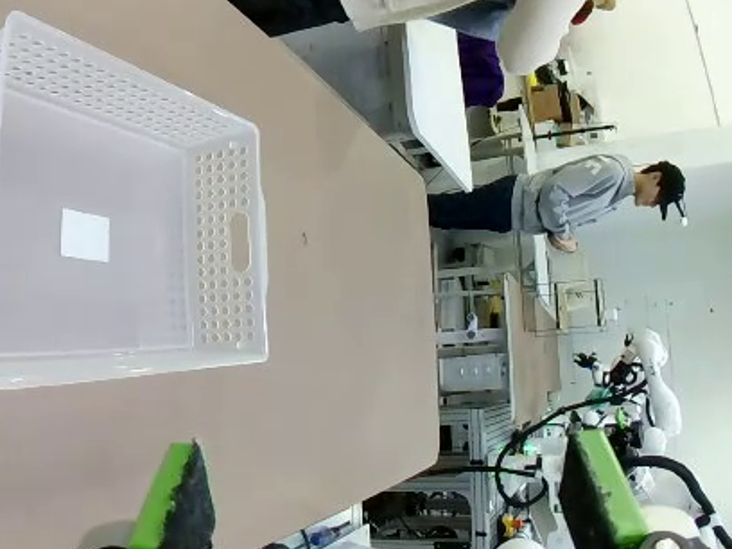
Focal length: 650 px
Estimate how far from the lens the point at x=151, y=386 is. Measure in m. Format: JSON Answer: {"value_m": 0.521}
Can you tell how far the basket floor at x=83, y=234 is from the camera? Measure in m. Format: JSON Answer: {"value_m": 0.464}
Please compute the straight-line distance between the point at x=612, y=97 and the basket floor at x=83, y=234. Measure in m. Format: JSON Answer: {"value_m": 4.023}
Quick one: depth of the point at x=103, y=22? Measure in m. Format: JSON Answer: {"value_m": 0.488}
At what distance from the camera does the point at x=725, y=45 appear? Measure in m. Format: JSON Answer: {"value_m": 3.423}
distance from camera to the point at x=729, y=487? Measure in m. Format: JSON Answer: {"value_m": 4.256}
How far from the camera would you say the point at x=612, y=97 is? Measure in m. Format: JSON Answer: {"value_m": 3.883}
